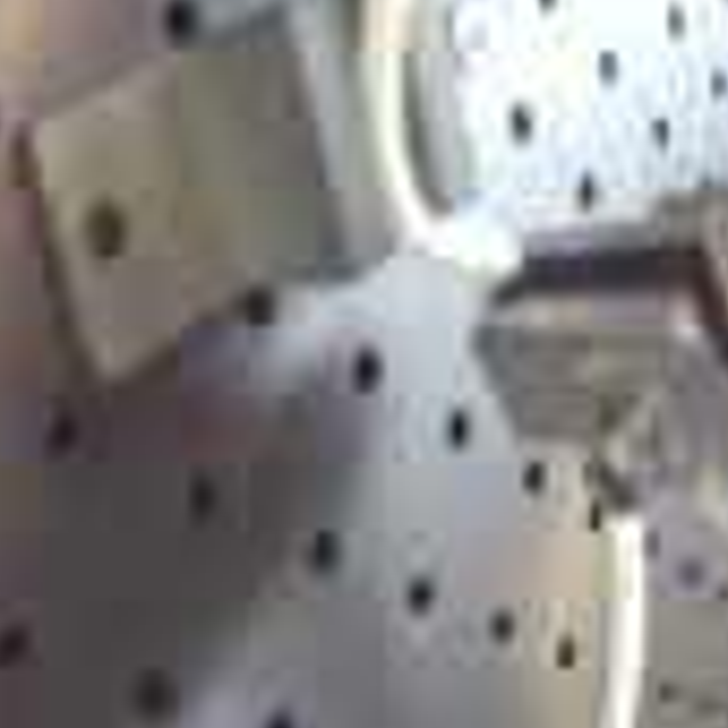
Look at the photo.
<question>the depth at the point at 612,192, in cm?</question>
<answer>20.2 cm</answer>
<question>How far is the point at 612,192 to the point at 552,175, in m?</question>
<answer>0.023 m</answer>
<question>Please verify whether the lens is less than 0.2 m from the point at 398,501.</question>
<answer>yes</answer>
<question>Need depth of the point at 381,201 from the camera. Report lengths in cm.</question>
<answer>12.0 cm</answer>
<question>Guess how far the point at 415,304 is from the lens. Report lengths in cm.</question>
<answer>16.3 cm</answer>
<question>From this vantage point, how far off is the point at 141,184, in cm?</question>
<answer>12.4 cm</answer>
